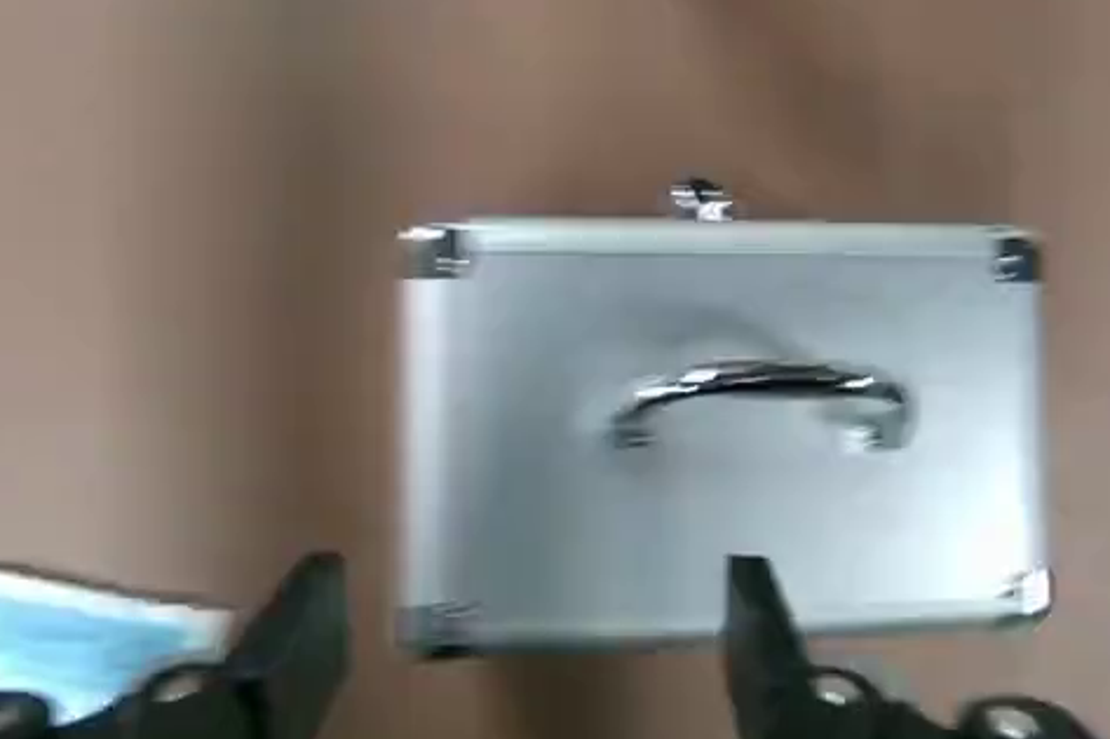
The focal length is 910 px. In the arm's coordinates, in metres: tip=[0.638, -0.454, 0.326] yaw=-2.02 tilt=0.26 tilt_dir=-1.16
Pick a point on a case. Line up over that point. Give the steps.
Case: at (512, 423)
Going straight down, the gripper lands at: (490, 467)
Gap right in the image ≈ 0.008 m
Gap up in the image ≈ 0.016 m
Image right, in the arm's axes = (cos(yaw), sin(yaw)) = (cos(-2.02), sin(-2.02)) = (-0.434, -0.901)
Image up, in the arm's axes = (-sin(yaw), cos(yaw)) = (0.901, -0.434)
Move = gap right × image right + gap up × image up = 0.008 × (-0.434, -0.901) + 0.016 × (0.901, -0.434) = (0.011, -0.014) m
New position = tip + move = (0.638, -0.454) + (0.011, -0.014) = (0.649, -0.468) m
Distance to move = √(0.011² + (-0.014)²) = 0.018 m
Already lined up (within 0.02 m)? 0.018 < 0.02, so yes
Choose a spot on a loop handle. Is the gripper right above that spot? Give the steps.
Loop handle: at (761, 378)
Going straight down, the gripper lands at: (490, 467)
Gap right in the image ≈ 0.096 m
Gap up in the image ≈ 0.031 m
Image right, in the arm's axes = (cos(yaw), sin(yaw)) = (cos(-2.02), sin(-2.02)) = (-0.434, -0.901)
Image up, in the arm's axes = (-sin(yaw), cos(yaw)) = (0.901, -0.434)
Move = gap right × image right + gap up × image up = 0.096 × (-0.434, -0.901) + 0.031 × (0.901, -0.434) = (-0.014, -0.100) m
New position = tip + move = (0.638, -0.454) + (-0.014, -0.100) = (0.624, -0.554) m
Distance to move = √((-0.014)² + (-0.100)²) = 0.101 m
Lined up (within 0.02 m)? 0.101 ≥ 0.02, so no
